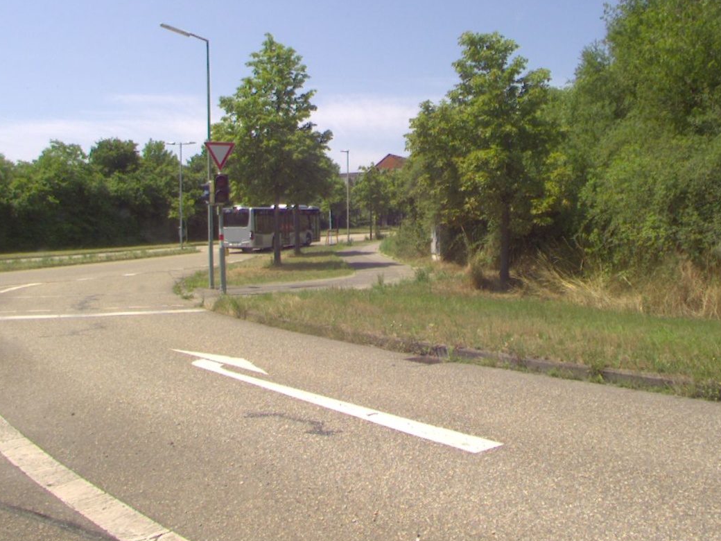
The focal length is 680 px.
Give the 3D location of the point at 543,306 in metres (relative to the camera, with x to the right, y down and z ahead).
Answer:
(3.74, 0.71, 13.98)

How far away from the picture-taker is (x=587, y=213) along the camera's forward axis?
53.0 ft

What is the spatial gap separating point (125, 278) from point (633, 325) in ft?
66.0

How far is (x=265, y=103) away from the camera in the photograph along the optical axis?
26649 mm

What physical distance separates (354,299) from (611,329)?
6090mm

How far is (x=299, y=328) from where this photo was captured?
1141cm

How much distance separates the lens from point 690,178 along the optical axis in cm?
1409

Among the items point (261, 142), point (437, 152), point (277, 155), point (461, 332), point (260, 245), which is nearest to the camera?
point (461, 332)

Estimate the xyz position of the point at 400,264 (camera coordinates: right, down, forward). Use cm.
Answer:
(165, -25, 2858)

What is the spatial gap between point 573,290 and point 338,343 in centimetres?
746

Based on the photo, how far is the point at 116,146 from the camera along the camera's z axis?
76011 mm

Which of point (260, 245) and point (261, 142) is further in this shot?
point (260, 245)

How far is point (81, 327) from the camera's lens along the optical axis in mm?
12129

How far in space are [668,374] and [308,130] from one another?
2333cm

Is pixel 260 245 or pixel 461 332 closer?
pixel 461 332

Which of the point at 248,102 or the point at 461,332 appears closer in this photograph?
the point at 461,332

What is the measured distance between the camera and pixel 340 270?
25.5 m

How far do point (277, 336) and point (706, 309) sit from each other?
8.18m

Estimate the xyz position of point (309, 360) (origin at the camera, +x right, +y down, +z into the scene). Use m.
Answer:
(-0.65, 1.09, 8.67)

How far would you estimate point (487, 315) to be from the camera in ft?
39.0

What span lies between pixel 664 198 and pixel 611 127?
936cm

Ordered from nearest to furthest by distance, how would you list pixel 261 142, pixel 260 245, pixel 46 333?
pixel 46 333, pixel 261 142, pixel 260 245

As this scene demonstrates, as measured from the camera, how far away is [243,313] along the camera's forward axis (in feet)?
44.0
